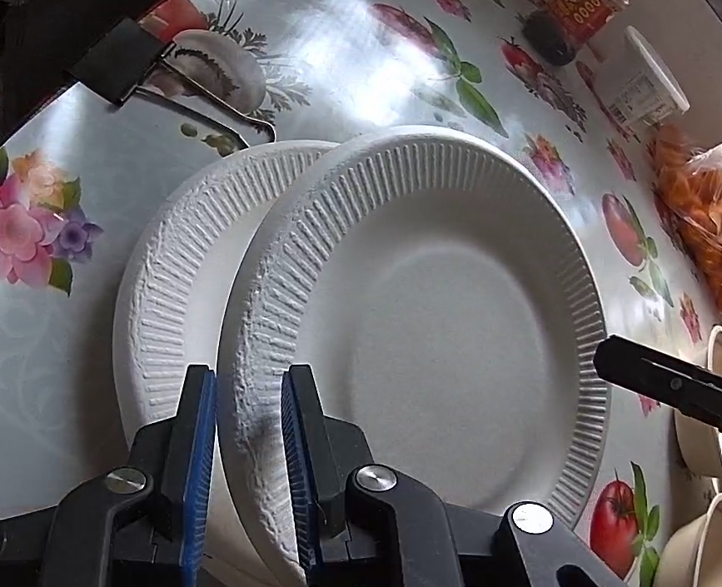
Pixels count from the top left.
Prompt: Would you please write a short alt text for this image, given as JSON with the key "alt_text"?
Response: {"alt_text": "Gripper jaws at the rim of a white disposable plate on a patterned tablecloth"}

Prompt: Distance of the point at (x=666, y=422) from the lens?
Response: 34.9 cm.

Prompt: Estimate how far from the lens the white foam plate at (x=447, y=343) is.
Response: 17.9 cm.

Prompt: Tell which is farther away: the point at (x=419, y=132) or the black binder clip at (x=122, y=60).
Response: The black binder clip at (x=122, y=60).

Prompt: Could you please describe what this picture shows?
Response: A gripper with dark jaws is positioned at the edge of a round, white disposable plate that overlaps another one on a shiny tablecloth printed with flowers and vegetables.

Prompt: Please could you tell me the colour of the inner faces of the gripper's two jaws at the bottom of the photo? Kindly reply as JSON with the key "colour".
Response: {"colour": "blue"}

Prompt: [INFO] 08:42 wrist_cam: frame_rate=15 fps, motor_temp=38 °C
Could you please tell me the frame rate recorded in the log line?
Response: The recorded frame rate is 15 fps.

